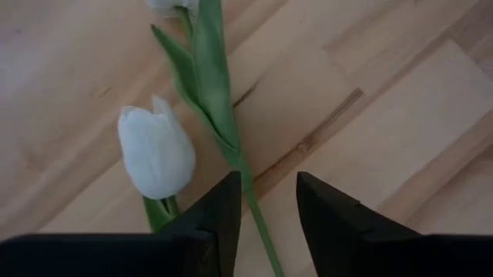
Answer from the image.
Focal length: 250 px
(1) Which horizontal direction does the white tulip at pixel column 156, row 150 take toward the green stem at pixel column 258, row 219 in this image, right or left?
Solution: Right
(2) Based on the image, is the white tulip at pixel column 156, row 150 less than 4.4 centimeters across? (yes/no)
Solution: Yes
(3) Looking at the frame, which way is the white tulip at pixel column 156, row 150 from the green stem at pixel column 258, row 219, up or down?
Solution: Up
